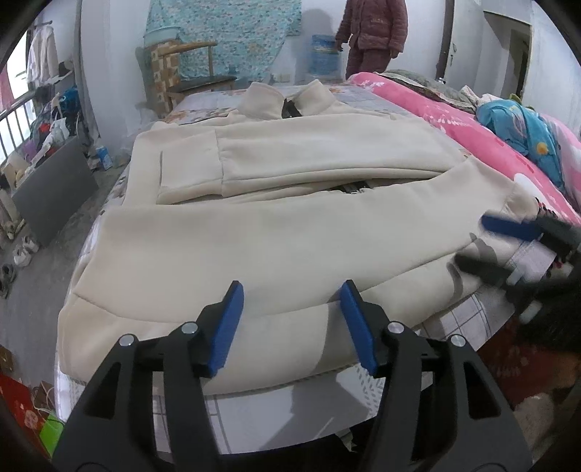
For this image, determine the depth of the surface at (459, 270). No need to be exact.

12 centimetres

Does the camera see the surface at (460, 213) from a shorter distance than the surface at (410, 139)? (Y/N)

Y

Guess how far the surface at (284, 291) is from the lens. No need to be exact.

12 centimetres

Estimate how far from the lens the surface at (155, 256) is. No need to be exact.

13 centimetres

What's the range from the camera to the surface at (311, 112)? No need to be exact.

34 centimetres

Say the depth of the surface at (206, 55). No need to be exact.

133 centimetres

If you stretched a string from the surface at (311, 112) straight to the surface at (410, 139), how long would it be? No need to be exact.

17 centimetres

